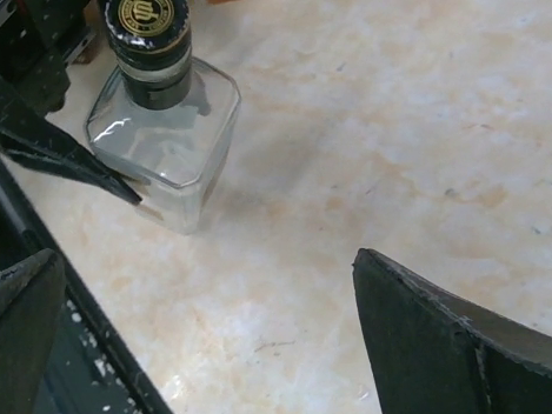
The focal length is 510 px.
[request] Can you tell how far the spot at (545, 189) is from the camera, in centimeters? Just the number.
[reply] 35
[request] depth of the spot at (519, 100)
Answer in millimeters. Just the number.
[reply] 383
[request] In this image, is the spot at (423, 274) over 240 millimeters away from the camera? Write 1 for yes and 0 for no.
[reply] 1
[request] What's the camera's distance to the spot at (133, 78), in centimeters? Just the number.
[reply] 19
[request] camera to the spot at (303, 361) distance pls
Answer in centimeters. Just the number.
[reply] 37
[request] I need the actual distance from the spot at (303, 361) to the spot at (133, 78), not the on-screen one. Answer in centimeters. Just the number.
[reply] 25
